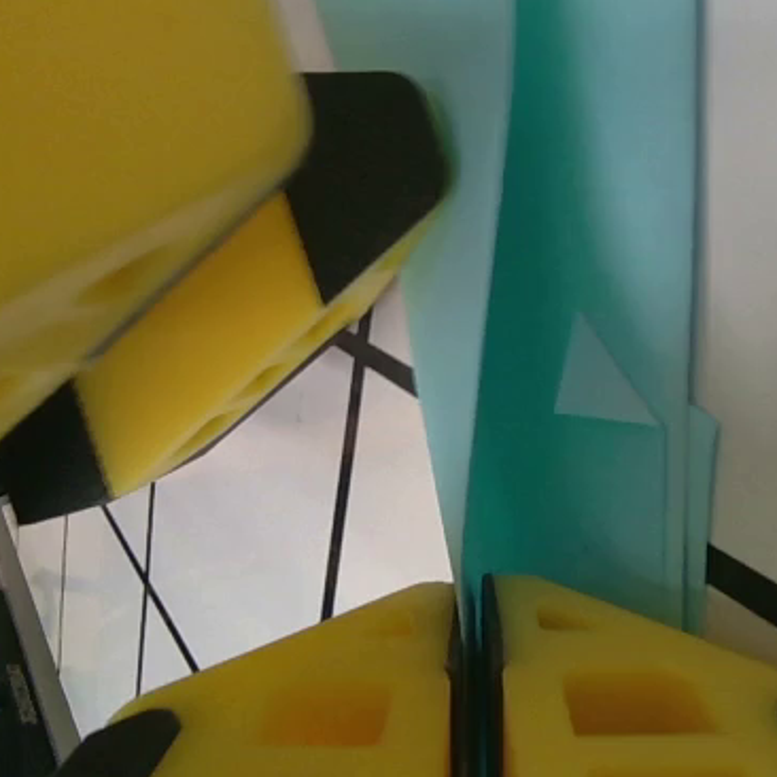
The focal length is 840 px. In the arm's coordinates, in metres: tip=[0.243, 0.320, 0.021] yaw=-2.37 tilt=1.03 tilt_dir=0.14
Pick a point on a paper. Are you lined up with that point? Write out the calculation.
Paper: at (599, 113)
Spot straight below the gripper: (559, 602)
Gap right in the picture ≈ 0.013 m
Gap up in the picture ≈ 0.056 m
Picture right, in the arm's axes = (cos(yaw), sin(yaw)) = (cos(-2.37), sin(-2.37)) = (-0.717, -0.697)
Picture up, in the arm's axes = (-sin(yaw), cos(yaw)) = (0.697, -0.717)
Move = gap right × picture right + gap up × picture up = 0.013 × (-0.717, -0.697) + 0.056 × (0.697, -0.717) = (0.030, -0.049) m
Target = tip + move = (0.243, 0.320) + (0.030, -0.049) = (0.273, 0.271) m
Distance to move = √(0.030² + (-0.049)²) = 0.057 m
Lined up (within 0.02 m)? 0.057 ≥ 0.02, so no
